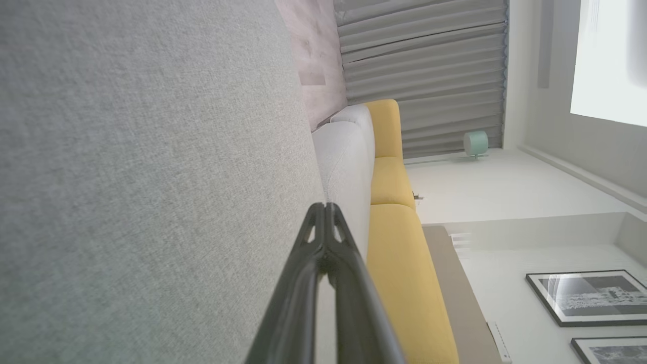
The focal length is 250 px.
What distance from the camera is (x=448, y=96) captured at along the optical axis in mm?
3343

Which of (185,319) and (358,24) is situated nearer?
(185,319)

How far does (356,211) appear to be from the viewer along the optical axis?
2.911 ft

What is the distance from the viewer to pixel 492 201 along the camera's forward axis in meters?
2.143

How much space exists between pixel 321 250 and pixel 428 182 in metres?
2.964

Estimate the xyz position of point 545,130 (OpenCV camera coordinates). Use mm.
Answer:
(2664, -741, 2862)

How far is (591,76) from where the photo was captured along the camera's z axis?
2106 millimetres

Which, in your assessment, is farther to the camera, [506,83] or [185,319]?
[506,83]

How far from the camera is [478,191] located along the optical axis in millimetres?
2372

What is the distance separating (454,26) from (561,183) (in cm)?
223.6

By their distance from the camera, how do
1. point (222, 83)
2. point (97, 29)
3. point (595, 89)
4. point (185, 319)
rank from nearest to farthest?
point (97, 29)
point (185, 319)
point (222, 83)
point (595, 89)

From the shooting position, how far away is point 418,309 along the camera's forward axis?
0.910 meters

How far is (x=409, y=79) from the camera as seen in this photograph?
10.999 feet

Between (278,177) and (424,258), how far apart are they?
115.6 cm

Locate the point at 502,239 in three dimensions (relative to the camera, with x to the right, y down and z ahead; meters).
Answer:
(1.411, 0.370, 1.905)

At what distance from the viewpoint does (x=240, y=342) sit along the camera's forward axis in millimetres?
175

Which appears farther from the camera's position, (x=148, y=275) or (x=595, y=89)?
(x=595, y=89)

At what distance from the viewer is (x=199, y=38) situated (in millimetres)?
170

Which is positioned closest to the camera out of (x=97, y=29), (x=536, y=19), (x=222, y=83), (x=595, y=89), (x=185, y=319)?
(x=97, y=29)

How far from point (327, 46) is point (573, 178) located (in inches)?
106.51

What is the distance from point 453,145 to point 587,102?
152.6 centimetres

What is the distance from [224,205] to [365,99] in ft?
12.182

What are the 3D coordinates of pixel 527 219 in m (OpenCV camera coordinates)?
(1.542, 0.202, 1.811)
